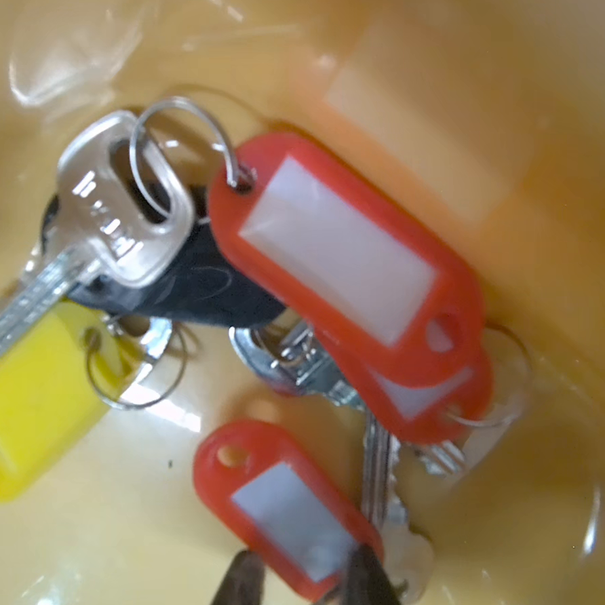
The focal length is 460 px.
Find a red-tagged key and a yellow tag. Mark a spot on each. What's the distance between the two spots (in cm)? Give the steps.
Red-tagged key: pixel (260, 483), depth ≈ 9.0 cm
Yellow tag: pixel (30, 407), depth ≈ 9.0 cm
Offset across the image ≈ 4.8 cm
Depth offset = 9.0 - 9.0 = 0.0 cm
Straight-line distance = √(offset across the image² + depth offset²) = √(4.8² + 0.0²) = 4.8 cm
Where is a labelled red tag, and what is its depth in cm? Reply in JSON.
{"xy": [410, 410], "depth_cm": 8.0}
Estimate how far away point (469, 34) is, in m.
0.078
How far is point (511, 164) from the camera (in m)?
0.083
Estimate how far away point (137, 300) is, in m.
0.081
